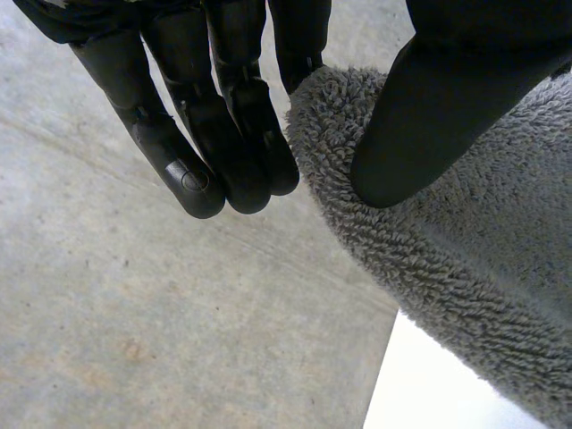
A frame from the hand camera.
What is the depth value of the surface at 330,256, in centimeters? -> 68.5 centimeters
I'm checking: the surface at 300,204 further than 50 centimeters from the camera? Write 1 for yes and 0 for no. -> 1
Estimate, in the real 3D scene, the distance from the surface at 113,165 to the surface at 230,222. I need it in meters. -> 0.233 meters
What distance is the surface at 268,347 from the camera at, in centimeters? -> 61.0 centimeters
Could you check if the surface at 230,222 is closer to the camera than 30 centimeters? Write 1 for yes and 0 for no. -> 0
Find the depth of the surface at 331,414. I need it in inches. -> 23.8 inches
